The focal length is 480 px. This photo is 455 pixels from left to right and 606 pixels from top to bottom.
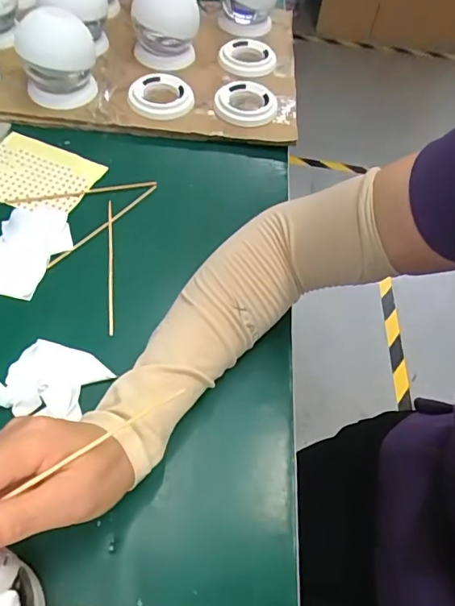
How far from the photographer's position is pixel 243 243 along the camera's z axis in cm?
36.3

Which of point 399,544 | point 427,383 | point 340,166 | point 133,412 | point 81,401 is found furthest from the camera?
point 340,166

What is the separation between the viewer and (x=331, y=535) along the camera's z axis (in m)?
0.458

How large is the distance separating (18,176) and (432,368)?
1.146 meters

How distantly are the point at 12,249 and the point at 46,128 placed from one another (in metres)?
0.181

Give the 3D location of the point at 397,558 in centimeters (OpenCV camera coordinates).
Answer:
(14.0, 21.0, 39.8)

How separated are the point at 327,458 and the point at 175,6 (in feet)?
1.895

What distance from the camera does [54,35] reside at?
1.655 ft

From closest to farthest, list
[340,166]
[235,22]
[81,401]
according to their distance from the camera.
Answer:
[81,401], [235,22], [340,166]

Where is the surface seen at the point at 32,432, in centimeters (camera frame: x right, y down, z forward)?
(-9.4, 6.2, 23.3)

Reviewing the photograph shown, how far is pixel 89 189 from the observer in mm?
477

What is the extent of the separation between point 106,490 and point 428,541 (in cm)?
26.5

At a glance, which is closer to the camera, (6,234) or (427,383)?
(6,234)

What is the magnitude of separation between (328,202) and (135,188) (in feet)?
0.702

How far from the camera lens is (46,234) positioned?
435mm

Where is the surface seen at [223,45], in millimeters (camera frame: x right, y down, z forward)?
(-6, -331, 620)

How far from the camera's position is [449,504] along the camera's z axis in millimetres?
366

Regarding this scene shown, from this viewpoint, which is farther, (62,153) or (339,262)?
(62,153)

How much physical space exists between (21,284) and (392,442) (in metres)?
0.380

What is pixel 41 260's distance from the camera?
417mm

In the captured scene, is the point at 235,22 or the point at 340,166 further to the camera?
the point at 340,166

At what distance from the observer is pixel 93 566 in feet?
0.986

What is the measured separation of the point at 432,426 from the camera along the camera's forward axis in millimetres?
474
